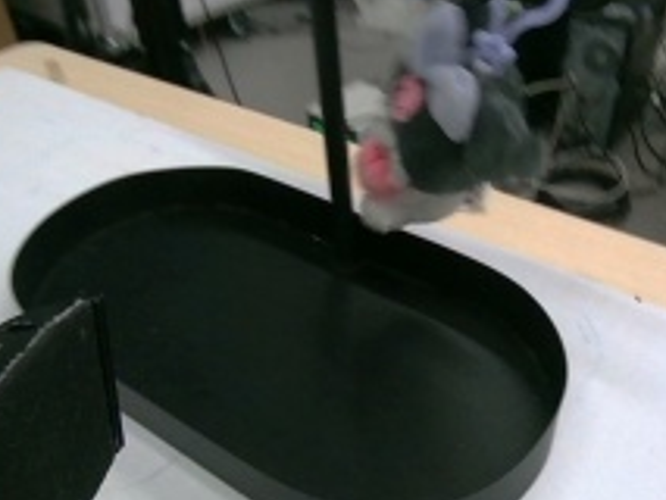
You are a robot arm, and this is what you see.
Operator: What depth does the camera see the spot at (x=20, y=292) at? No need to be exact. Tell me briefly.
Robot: Looks like 353 mm.
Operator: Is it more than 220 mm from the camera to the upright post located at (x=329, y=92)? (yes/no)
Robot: Yes
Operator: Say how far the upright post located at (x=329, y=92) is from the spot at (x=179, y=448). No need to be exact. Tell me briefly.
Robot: Close to 170 mm.
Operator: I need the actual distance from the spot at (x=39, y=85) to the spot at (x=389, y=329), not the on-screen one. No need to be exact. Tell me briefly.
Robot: About 441 mm, straight-line.
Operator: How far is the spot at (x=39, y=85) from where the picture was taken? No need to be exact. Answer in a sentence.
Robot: The camera is 620 mm from the spot at (x=39, y=85).
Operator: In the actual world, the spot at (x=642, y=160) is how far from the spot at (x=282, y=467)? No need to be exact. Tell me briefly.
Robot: Close to 1686 mm.
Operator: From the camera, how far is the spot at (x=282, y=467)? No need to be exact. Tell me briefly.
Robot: Somewhere near 279 mm.
